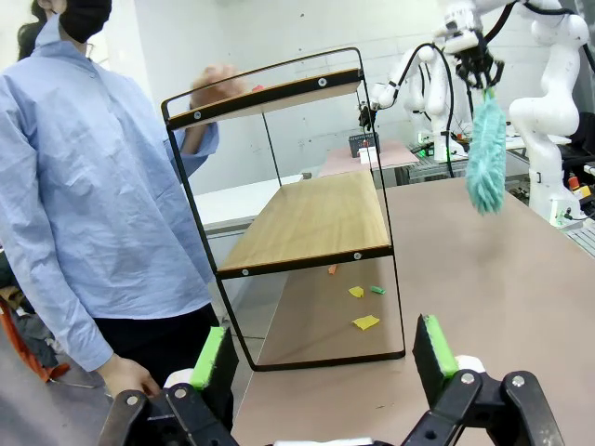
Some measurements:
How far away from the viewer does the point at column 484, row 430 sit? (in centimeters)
26
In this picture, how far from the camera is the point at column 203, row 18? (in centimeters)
256
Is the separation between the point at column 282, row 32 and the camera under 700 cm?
yes
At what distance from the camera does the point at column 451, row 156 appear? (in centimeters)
188
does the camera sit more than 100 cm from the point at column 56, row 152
no
